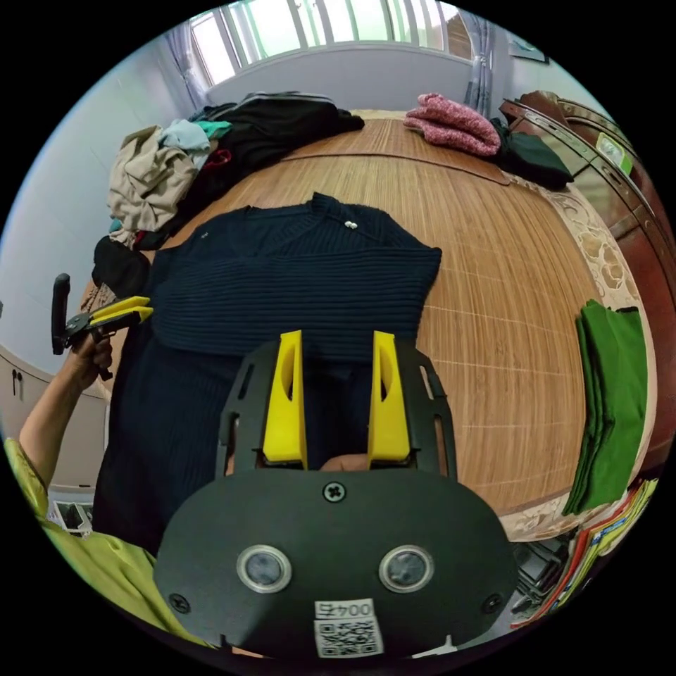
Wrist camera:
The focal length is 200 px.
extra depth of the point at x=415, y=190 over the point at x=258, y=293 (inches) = 2.9
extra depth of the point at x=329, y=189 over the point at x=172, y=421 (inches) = 5.2
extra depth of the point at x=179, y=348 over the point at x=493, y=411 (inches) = 1.9
